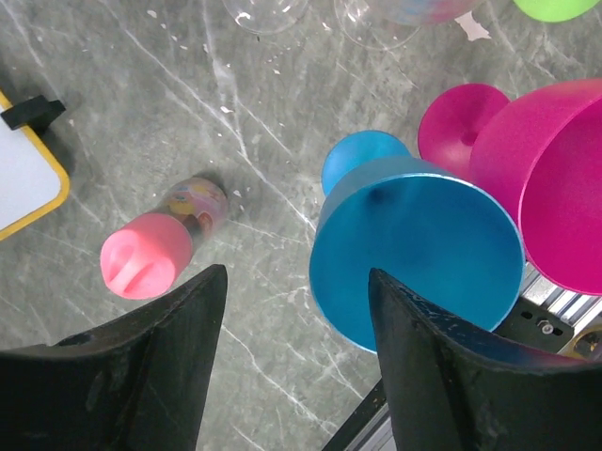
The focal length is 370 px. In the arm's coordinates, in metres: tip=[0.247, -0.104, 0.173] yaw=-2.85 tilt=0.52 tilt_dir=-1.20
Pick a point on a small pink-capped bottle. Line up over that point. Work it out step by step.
Small pink-capped bottle: at (161, 244)
Spot straight below the gripper: (314, 182)
Error right in the picture ~ -0.077 m
Error up in the picture ~ -0.006 m
Picture right, in the arm's axes = (cos(yaw), sin(yaw)) = (cos(-2.85), sin(-2.85)) = (-0.958, -0.287)
Picture up, in the arm's axes = (-sin(yaw), cos(yaw)) = (0.287, -0.958)
Move = error right * picture right + error up * picture up = -0.077 * (-0.958, -0.287) + (-0.006) * (0.287, -0.958) = (0.072, 0.028) m
Goal = tip + move = (0.247, -0.104) + (0.072, 0.028) = (0.319, -0.076) m
Length of the move = sqrt(0.072**2 + 0.028**2) = 0.077 m
Already lined up (within 0.02 m)? 0.077 >= 0.02, so no
